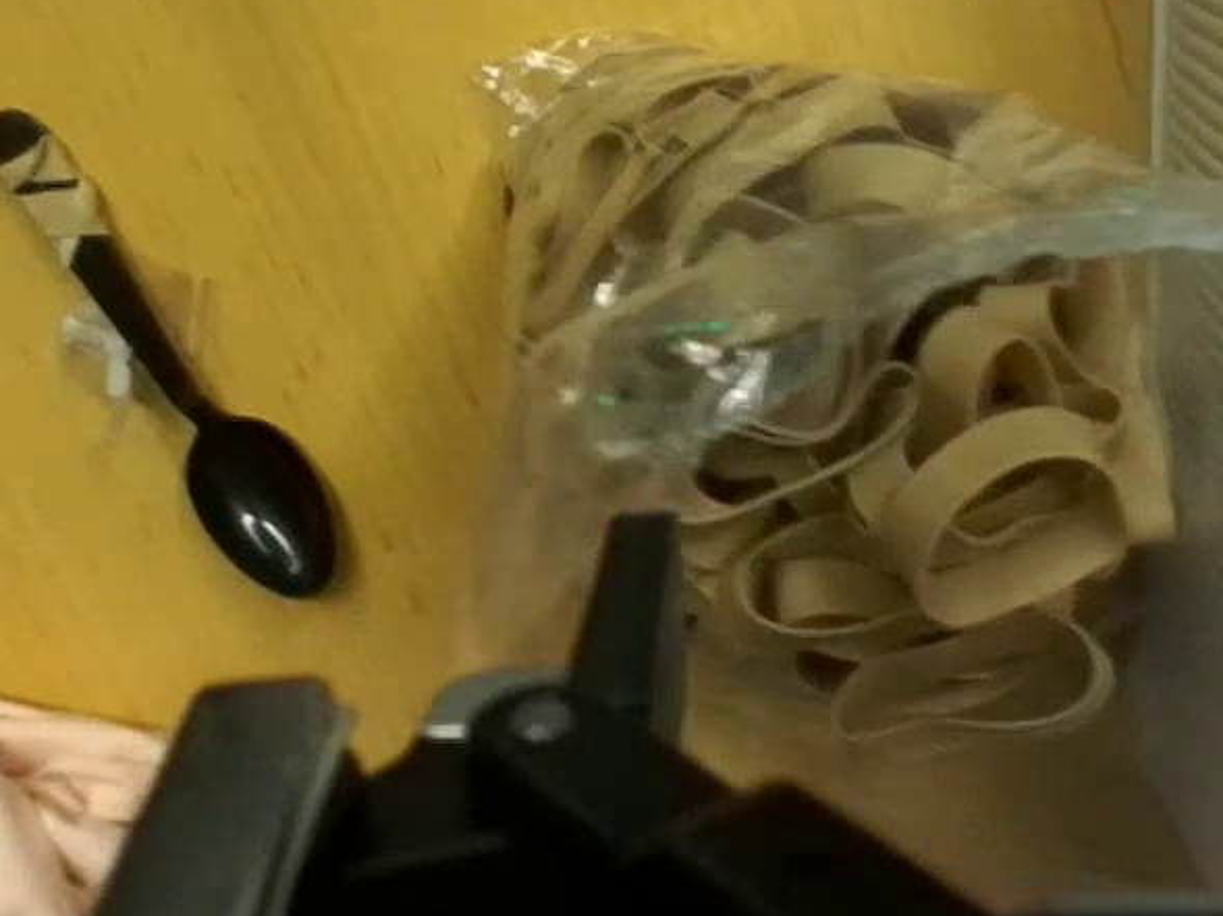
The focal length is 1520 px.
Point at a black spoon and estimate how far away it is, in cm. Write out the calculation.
Location: (262, 505)
Edges: (2, 112), (321, 591)
Apparent size = √((321 - 2)² + (591 - 112)²) = 576 px
True size ≈ 15.6 cm
Distance from the camera = focal length × true size / apparent size = 1520 × 15.6 / 576 = 41.2 cm
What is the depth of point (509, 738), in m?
0.112
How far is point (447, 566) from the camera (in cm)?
45.7
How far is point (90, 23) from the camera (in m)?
0.402
